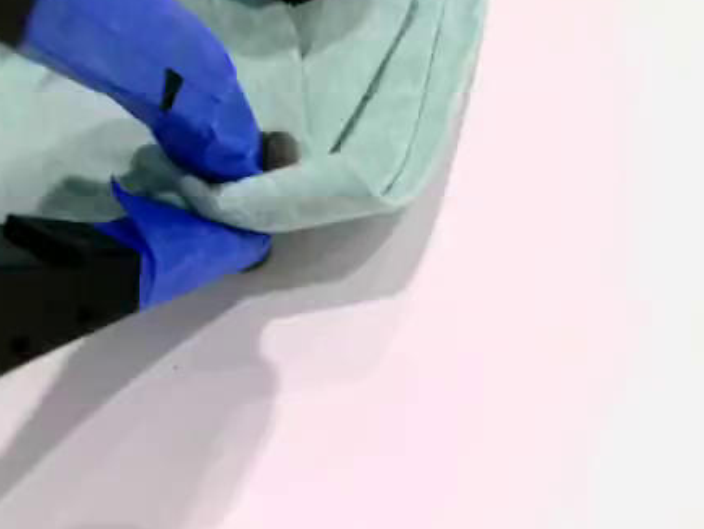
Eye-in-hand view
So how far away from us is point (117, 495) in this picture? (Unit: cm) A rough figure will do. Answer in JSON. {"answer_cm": 14}
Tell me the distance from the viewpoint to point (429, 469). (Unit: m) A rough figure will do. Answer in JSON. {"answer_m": 0.13}
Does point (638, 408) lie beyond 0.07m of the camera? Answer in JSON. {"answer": true}
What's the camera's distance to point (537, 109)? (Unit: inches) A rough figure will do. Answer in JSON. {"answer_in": 7}
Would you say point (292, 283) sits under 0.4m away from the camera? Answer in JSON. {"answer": true}
